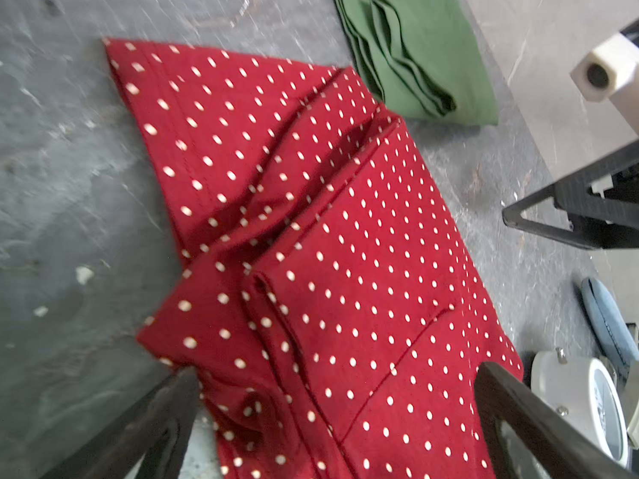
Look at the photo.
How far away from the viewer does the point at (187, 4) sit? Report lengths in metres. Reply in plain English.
The range from the camera to the point at (187, 4) is 0.18 m.

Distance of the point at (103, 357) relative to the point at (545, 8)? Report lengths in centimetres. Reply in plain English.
The point at (545, 8) and the point at (103, 357) sit about 70 cm from each other.

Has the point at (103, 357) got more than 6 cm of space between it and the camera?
Yes

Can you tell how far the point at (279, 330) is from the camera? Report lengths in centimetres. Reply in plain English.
Measured from the camera, the point at (279, 330) is 13 cm away.

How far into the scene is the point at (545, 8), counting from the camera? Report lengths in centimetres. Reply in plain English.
In camera coordinates, the point at (545, 8) has a depth of 44 cm.

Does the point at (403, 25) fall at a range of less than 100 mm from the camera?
No

